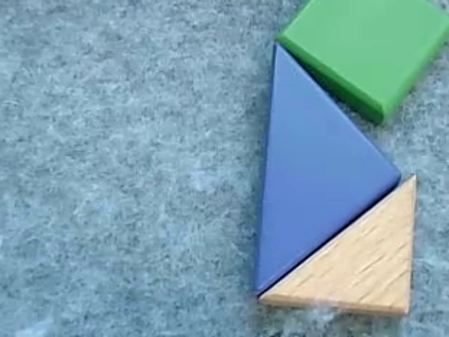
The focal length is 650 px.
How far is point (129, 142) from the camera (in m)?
0.160
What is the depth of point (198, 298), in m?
0.154
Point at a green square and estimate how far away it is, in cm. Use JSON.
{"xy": [367, 32], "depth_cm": 16.9}
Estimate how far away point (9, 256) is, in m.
0.152
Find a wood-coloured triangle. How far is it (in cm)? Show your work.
Location: (358, 269)
Endpoints: (336, 237), (398, 315)
Size in pixels = √((398 − 336)² + (315 − 237)²) = 100 px
Actual size ≈ 2.3 cm
Depth = focal length × actual size ÷ size in pixels = 650 × 2.3 ÷ 100 = 14.9 cm
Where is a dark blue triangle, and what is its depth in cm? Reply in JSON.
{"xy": [312, 184], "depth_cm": 15.4}
